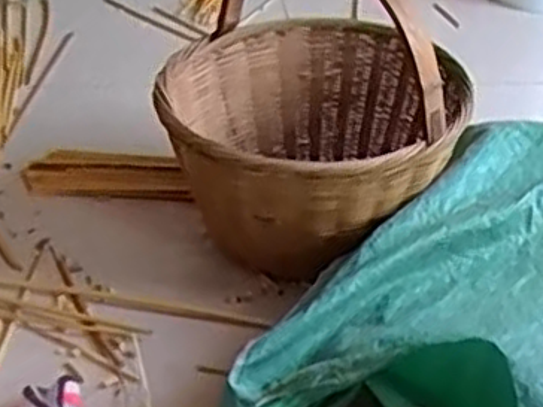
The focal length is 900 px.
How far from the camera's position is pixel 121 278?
1350 millimetres

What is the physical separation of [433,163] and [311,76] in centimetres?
34.8

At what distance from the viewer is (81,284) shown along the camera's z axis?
1.251 metres

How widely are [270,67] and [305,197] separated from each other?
0.373 m

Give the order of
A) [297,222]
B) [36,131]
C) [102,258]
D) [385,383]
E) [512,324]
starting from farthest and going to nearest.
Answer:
[36,131] > [102,258] > [297,222] > [512,324] > [385,383]

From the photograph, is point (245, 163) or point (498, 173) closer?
point (245, 163)

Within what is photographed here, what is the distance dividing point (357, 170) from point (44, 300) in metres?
0.453

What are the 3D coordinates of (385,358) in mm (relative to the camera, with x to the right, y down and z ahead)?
(107, 146, 843)

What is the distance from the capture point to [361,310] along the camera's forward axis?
41.17 inches

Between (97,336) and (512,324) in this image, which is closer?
(512,324)

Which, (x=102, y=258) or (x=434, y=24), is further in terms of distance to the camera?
(x=434, y=24)

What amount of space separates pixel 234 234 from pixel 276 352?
237mm

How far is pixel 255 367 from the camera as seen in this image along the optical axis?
984mm

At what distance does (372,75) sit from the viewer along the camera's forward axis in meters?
1.415

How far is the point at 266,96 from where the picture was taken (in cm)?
142.6

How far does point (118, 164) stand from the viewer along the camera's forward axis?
56.74 inches

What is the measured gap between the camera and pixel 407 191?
114.7 cm

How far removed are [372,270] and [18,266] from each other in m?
0.517

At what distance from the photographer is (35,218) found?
137.0 cm

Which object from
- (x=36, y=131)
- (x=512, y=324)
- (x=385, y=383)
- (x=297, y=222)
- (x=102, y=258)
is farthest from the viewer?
(x=36, y=131)

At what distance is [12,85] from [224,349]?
2.548 feet

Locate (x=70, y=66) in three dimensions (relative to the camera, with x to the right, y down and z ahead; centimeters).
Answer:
(-40.1, -27.6, 185.2)

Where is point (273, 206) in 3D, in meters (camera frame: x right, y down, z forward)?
(0.003, 0.004, 1.115)
